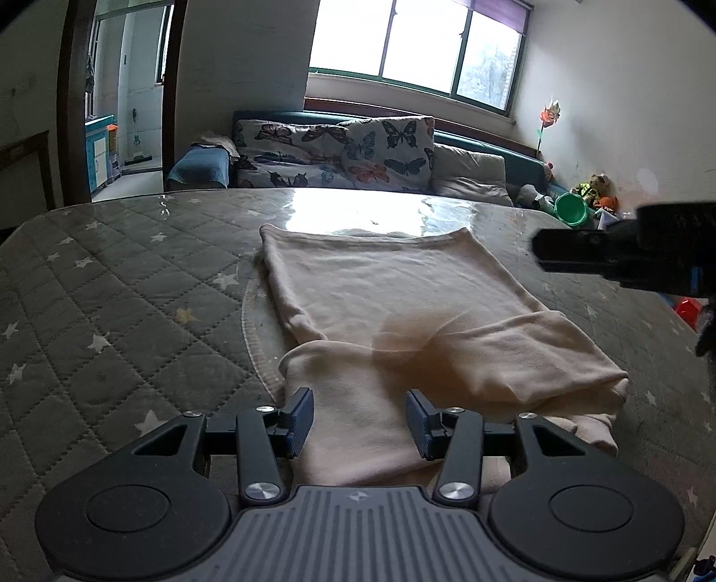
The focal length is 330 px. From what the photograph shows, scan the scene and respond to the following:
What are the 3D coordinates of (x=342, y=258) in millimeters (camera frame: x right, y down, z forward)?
(-20, -64, 363)

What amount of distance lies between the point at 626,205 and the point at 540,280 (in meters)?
2.291

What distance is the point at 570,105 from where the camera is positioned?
200.8 centimetres

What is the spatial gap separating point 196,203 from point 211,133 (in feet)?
5.039

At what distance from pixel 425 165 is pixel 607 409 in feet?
6.316

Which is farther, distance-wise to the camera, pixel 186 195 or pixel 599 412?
pixel 186 195

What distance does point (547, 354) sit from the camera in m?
0.244

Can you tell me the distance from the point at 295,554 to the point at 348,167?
1861 millimetres

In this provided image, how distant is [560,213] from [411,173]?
45.65 inches

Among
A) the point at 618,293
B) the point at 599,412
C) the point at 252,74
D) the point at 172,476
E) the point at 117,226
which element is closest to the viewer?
the point at 172,476

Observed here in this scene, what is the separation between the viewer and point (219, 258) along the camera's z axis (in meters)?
0.332

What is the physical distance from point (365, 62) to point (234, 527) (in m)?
3.023

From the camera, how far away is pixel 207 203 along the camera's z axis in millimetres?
452

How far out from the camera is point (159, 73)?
2.634 meters

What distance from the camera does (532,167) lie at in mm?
2229

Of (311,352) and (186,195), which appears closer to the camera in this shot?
(311,352)

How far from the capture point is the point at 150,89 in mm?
2735

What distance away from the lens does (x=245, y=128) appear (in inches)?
59.33

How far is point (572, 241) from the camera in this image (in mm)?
135

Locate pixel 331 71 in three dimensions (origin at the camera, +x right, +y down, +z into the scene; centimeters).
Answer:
(-23.5, -197.3, 216.3)

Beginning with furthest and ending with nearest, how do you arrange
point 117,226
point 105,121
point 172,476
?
point 105,121 > point 117,226 > point 172,476

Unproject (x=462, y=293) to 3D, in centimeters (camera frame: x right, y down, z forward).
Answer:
(10.8, -2.5, 34.7)

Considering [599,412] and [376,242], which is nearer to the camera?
[599,412]
